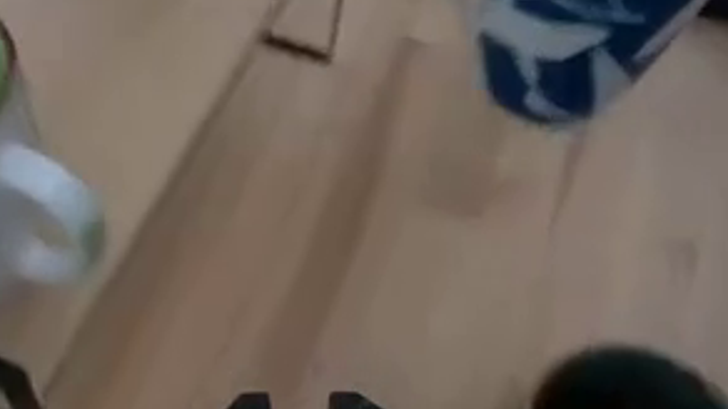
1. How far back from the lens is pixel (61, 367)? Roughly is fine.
29 cm.
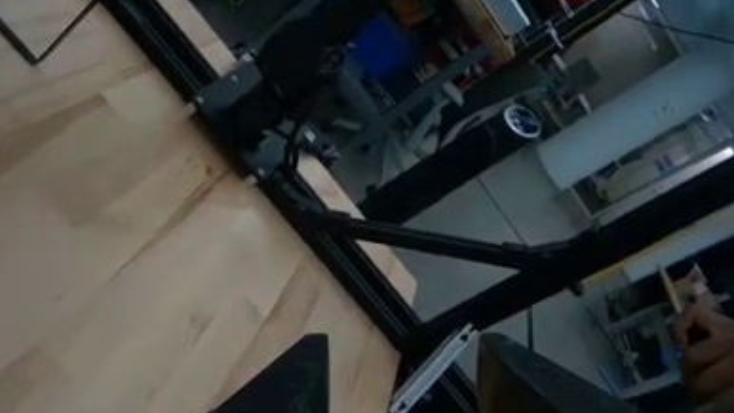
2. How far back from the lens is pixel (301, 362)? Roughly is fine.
9 cm.
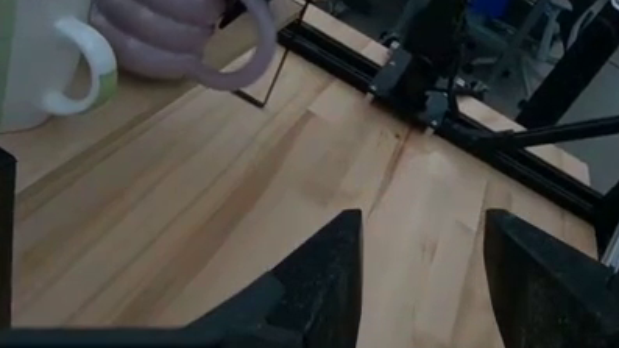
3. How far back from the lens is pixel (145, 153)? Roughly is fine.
55 cm.
